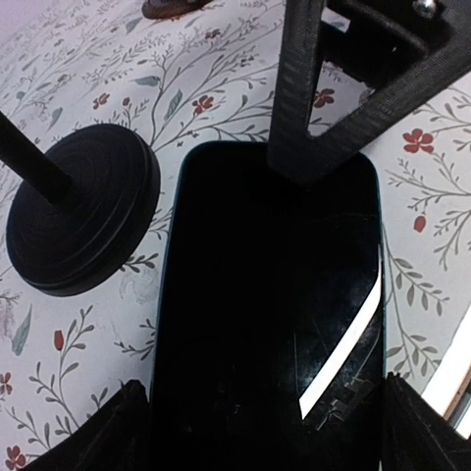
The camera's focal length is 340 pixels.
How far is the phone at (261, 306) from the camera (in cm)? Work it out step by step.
True span ≈ 6.9 cm
Edge pixels: (159, 306), (380, 306)
Span in the image = 380 - 159 = 221 px
Depth = focal length × true span / span in the image = 340 × 6.9 / 221 = 10.6 cm
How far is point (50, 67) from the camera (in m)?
0.287
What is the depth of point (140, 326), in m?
0.145
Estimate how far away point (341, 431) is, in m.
0.086
